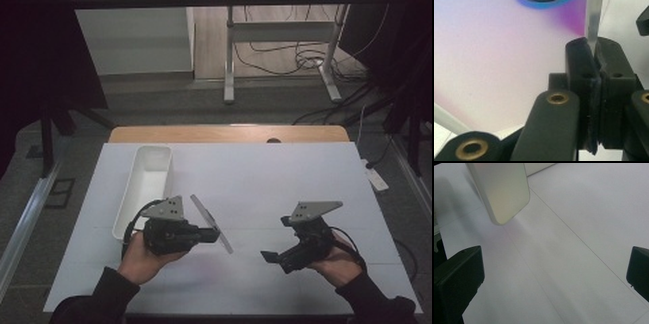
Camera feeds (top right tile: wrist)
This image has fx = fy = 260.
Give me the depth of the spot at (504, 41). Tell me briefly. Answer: In this image, the depth of the spot at (504, 41) is roughly 13.1cm.
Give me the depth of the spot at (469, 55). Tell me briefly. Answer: In this image, the depth of the spot at (469, 55) is roughly 13.4cm.
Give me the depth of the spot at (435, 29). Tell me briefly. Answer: In this image, the depth of the spot at (435, 29) is roughly 11.3cm.
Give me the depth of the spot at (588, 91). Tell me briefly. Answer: In this image, the depth of the spot at (588, 91) is roughly 8.9cm.
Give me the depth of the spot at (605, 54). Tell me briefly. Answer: In this image, the depth of the spot at (605, 54) is roughly 10.4cm.
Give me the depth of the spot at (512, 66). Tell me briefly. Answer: In this image, the depth of the spot at (512, 66) is roughly 15.0cm.
